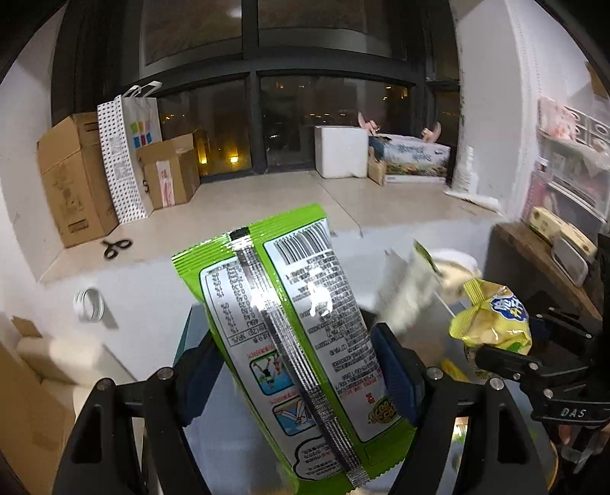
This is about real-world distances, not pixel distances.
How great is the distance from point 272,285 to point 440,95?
1.105 metres

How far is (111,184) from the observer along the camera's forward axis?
49.6 cm

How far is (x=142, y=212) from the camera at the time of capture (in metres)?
0.578

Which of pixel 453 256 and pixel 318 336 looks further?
pixel 453 256

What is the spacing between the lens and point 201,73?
0.575 metres

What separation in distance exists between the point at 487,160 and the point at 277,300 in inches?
33.34

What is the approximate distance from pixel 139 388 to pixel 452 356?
435 mm

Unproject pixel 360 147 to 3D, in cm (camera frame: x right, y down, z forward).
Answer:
(19.8, -38.7, 69.8)

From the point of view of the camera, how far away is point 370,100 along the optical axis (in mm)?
768

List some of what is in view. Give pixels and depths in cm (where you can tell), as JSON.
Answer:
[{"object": "spotted bag", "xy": [122, 160], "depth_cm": 47.3}, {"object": "tape roll", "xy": [89, 304]}]

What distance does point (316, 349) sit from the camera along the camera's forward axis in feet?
0.293

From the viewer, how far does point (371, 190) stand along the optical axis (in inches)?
25.61

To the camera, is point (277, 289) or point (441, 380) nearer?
point (441, 380)

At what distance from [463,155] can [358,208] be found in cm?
50.4

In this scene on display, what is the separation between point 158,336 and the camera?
51.5cm

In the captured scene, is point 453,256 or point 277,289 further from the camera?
point 453,256

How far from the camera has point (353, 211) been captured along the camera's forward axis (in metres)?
0.524

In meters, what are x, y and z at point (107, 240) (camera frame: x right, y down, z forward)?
(-0.542, -0.065, 0.490)
